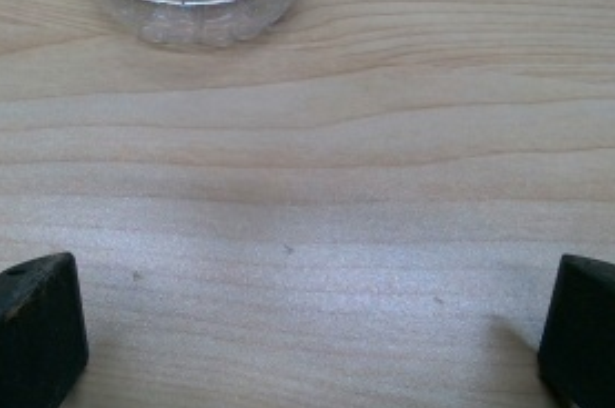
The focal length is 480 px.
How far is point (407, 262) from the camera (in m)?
0.106
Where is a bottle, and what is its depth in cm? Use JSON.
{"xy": [209, 18], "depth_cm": 12.5}
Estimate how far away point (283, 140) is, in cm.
12.0
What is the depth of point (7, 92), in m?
0.127
